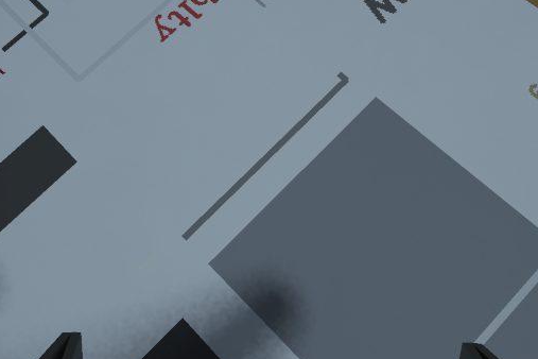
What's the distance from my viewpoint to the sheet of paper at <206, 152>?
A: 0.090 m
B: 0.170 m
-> B: 0.170 m
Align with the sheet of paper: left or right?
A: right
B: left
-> B: left
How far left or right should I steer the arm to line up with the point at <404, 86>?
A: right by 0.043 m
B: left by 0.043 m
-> A: right by 0.043 m
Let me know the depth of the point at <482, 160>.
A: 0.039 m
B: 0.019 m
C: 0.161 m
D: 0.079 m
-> C: 0.161 m
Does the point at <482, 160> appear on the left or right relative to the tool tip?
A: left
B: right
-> B: right
